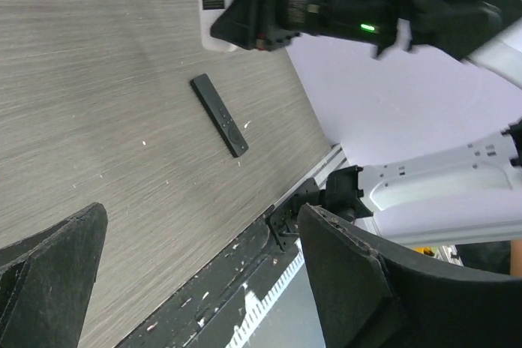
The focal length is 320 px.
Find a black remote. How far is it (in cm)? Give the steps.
Pixel: (201, 85)
Edges: (197, 77), (242, 153)
Apparent span = √((242 - 197)² + (153 - 77)²) = 88 px
Actual span ≈ 14.9 cm
Distance = focal length · actual span / apparent span = 320 · 14.9 / 88 = 54.2 cm
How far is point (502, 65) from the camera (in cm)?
28.4
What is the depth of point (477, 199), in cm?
71.0
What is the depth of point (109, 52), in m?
0.444
